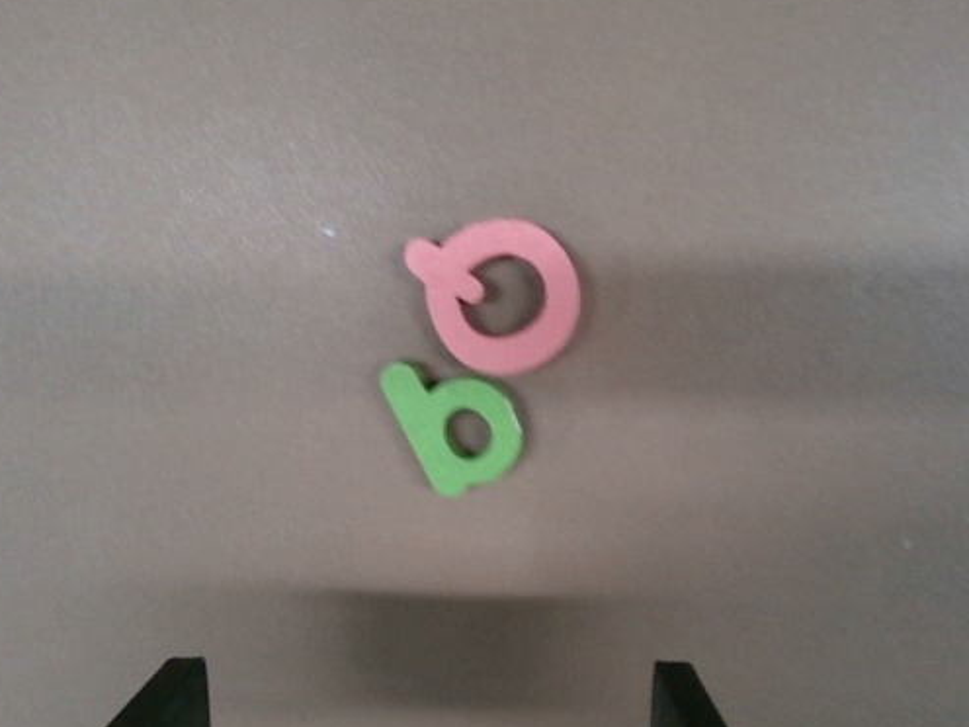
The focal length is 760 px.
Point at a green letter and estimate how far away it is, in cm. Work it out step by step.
Position in the image: (424, 409)
Edge pixels: (409, 439), (504, 391)
Apparent span = √((504 - 409)² + (439 - 391)²) = 106 px
True span ≈ 2.4 cm
Distance from the camera = focal length · true span / apparent span = 760 · 2.4 / 106 = 17.2 cm
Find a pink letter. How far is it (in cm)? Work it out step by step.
Position in the image: (442, 266)
Edge pixels: (471, 224), (535, 367)
Apparent span = √((535 - 471)² + (367 - 224)²) = 157 px
True span ≈ 3.3 cm
Distance from the camera = focal length · true span / apparent span = 760 · 3.3 / 157 = 16.0 cm
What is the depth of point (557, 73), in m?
0.159
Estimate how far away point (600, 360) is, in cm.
17.0
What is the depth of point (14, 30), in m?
0.168
